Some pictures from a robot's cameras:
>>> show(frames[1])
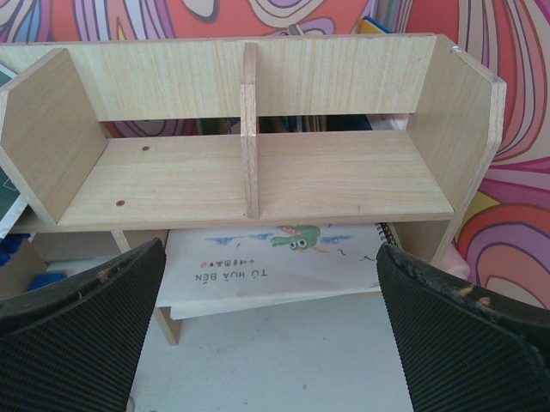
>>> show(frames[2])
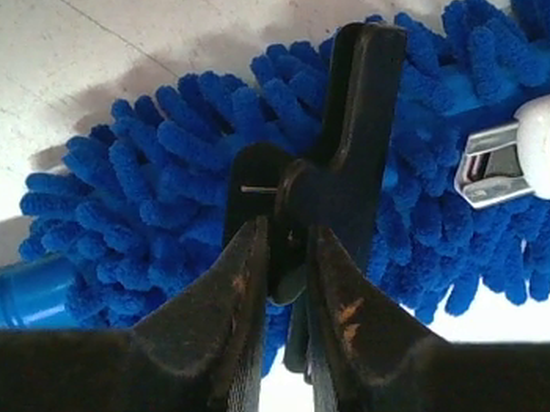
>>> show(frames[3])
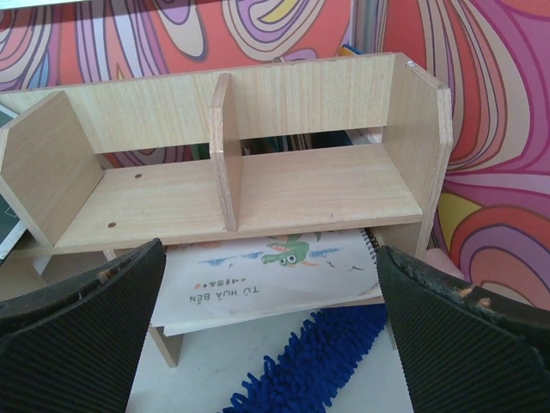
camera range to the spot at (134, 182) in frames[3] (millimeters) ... 421
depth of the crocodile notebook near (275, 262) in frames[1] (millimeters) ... 414
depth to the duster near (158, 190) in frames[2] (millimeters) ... 167
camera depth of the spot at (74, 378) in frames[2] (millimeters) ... 34
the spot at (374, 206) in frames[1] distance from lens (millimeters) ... 319
